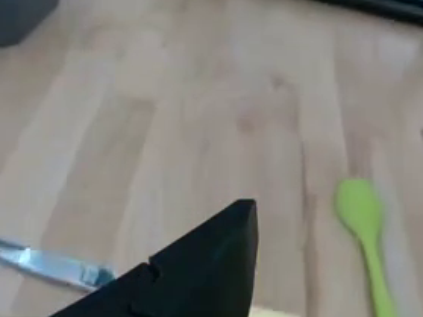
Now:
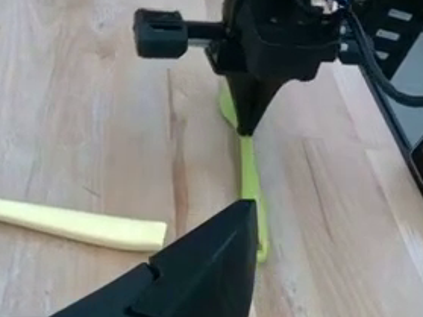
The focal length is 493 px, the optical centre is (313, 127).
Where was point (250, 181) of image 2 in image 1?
[377, 275]
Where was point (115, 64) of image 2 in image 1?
[254, 138]
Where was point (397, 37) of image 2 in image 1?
out of view
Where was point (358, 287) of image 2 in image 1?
out of view
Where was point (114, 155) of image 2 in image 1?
hidden
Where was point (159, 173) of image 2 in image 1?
[292, 258]
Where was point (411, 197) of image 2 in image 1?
out of view
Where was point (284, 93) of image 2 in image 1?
[412, 169]
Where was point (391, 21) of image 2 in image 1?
out of view
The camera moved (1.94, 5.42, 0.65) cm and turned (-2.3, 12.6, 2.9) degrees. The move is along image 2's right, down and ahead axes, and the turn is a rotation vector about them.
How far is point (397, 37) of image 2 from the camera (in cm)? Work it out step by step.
Same point in image 1: out of view, so can't triangulate
Depth ~ 86.2 cm
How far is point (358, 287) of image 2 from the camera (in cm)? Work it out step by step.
Same point in image 1: out of view, so can't triangulate
Depth ~ 34.9 cm
